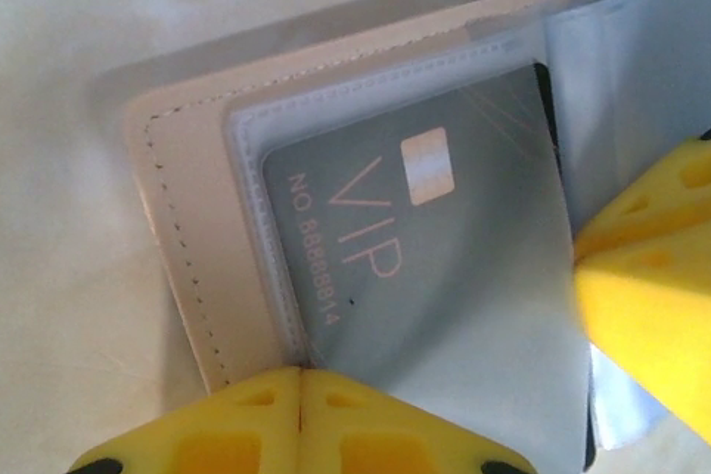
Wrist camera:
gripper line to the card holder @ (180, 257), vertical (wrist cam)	1 in up
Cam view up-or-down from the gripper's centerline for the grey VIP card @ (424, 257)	Up
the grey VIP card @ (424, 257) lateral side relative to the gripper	Right
